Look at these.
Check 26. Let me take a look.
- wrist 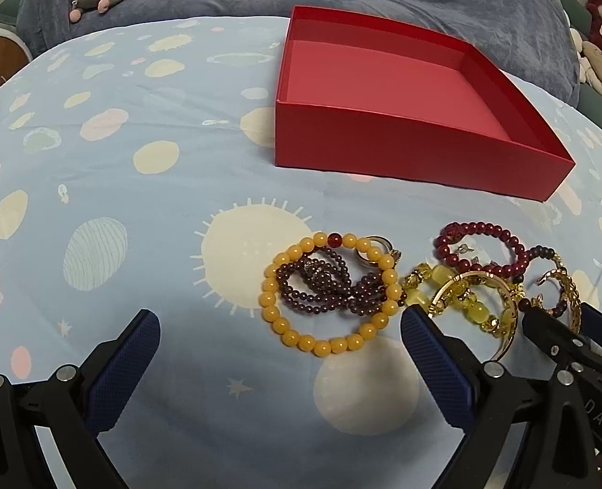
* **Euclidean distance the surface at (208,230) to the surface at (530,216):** 240 millimetres
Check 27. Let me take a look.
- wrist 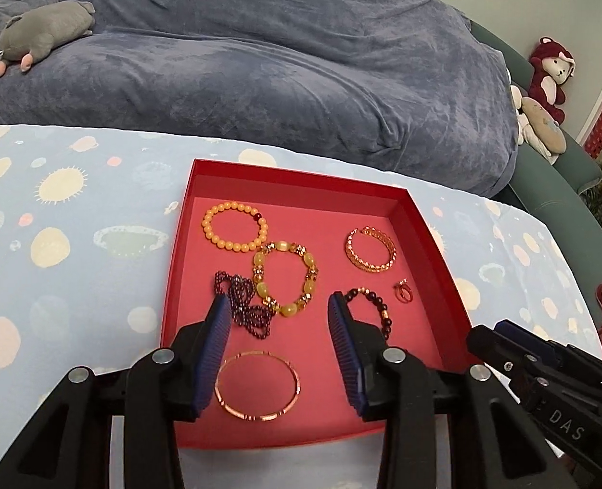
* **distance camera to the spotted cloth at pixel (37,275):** 182 millimetres
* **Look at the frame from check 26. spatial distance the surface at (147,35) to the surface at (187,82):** 220 millimetres
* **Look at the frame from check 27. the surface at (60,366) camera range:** 150 millimetres
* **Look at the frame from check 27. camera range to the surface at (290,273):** 270 millimetres
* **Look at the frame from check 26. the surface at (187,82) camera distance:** 236 millimetres
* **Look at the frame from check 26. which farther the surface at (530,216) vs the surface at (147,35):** the surface at (147,35)
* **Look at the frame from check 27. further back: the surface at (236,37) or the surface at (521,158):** the surface at (521,158)
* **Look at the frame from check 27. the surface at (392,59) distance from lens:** 988 millimetres
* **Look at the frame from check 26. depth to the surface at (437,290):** 136 millimetres
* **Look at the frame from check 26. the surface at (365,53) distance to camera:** 299 millimetres
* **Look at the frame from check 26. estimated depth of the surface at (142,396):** 106 millimetres
